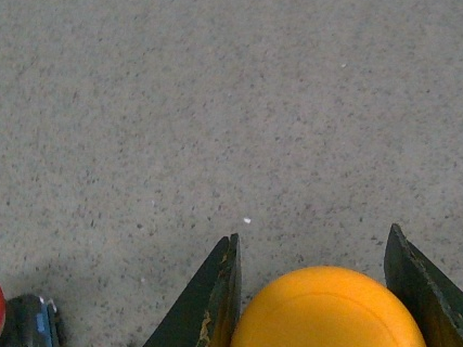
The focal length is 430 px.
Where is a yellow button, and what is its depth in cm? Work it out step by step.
Location: (325, 338)
Opposite edges: (233, 337), (422, 337)
Apparent span = 422 - 233 = 189 px
Actual span ≈ 3.2 cm
Depth = focal length × actual span / apparent span = 430 × 3.2 / 189 = 7.3 cm
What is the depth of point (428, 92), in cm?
32.3
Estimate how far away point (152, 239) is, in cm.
24.7
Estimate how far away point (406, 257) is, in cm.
8.7
